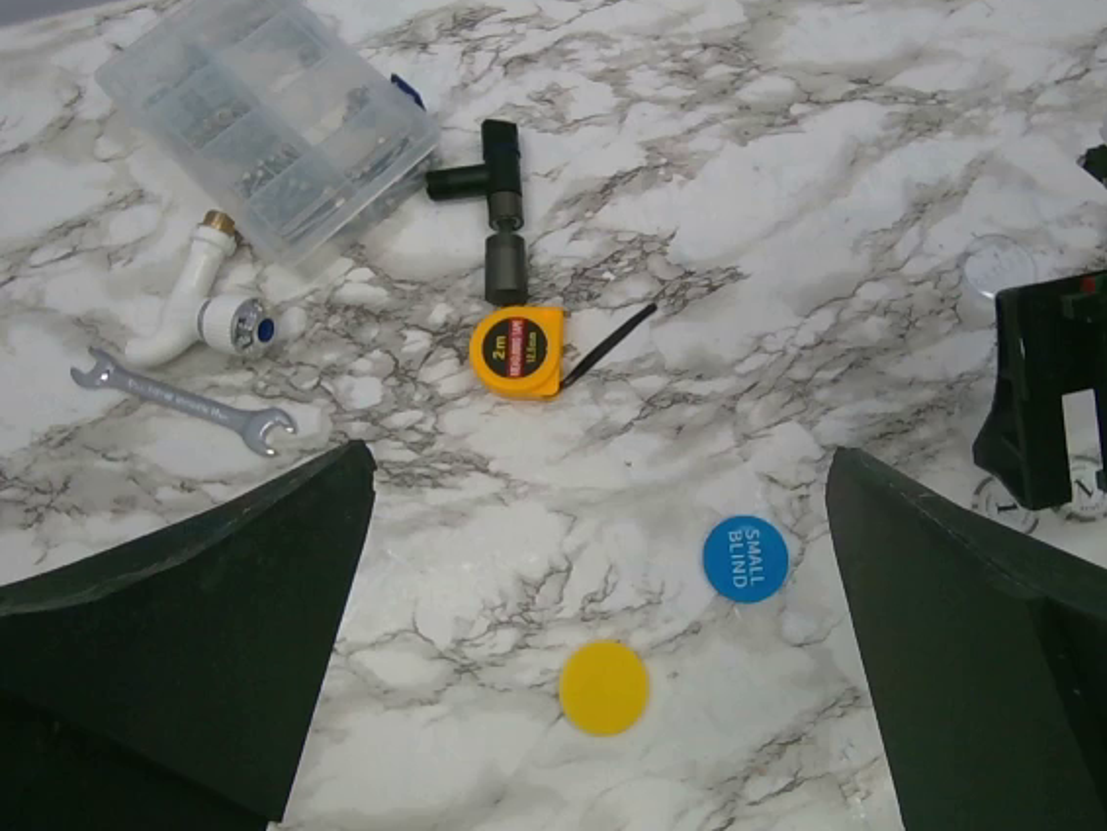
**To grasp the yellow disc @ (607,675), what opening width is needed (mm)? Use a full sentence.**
A gripper closing on the yellow disc @ (607,675) needs an opening of about 49 mm.

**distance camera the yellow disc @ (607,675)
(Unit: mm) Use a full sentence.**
From the viewpoint of this photo, the yellow disc @ (607,675) is 429 mm away.

